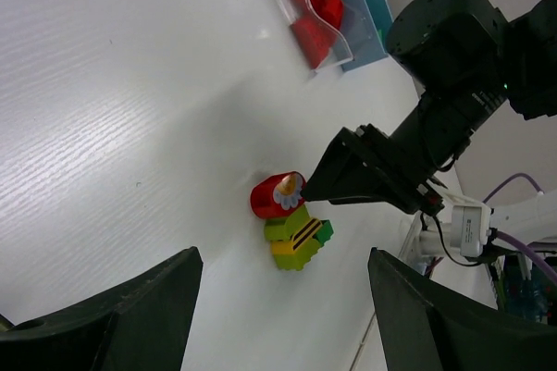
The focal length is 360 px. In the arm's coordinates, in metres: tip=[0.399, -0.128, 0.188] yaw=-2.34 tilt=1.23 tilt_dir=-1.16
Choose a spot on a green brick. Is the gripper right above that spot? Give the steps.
Green brick: at (278, 229)
Spot straight below the gripper: (110, 268)
Offset right in the image ≈ 0.162 m
Offset up in the image ≈ 0.044 m
Image right, in the arm's axes = (cos(yaw), sin(yaw)) = (cos(-2.34), sin(-2.34)) = (-0.696, -0.718)
Image up, in the arm's axes = (-sin(yaw), cos(yaw)) = (0.718, -0.696)
Move = offset right × image right + offset up × image up = 0.162 × (-0.696, -0.718) + 0.044 × (0.718, -0.696) = (-0.081, -0.147) m
Goal = tip + move = (0.399, -0.128) + (-0.081, -0.147) = (0.318, -0.275) m
Distance to move = √((-0.081)² + (-0.147)²) = 0.168 m
Lined up (within 0.02 m)? 0.168 ≥ 0.02, so no
